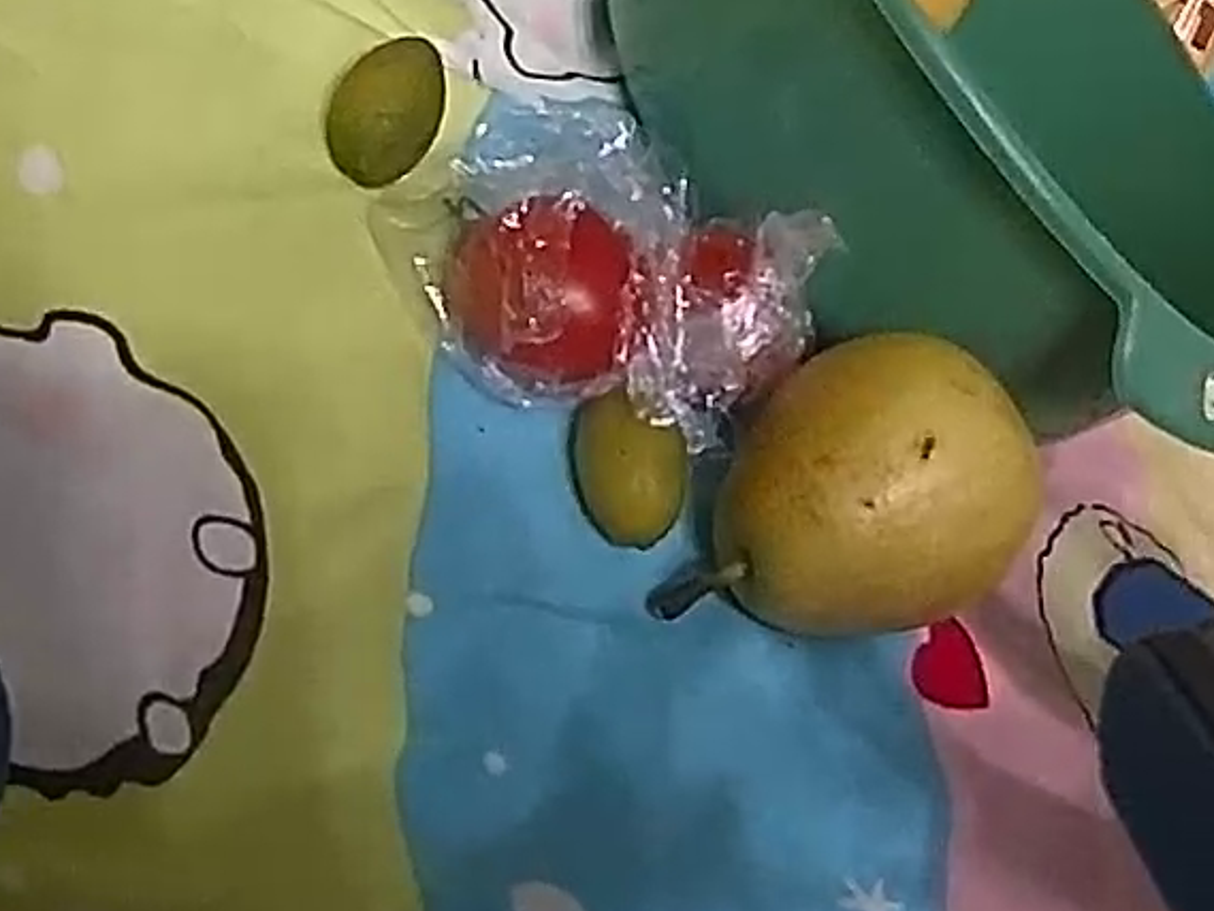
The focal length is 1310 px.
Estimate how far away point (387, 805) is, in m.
0.164
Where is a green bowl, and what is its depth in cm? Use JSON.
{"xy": [1033, 188], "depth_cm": 22.2}
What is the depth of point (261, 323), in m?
0.198
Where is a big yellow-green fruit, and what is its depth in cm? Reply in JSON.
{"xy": [880, 496], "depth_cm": 21.1}
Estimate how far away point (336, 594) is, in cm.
18.0
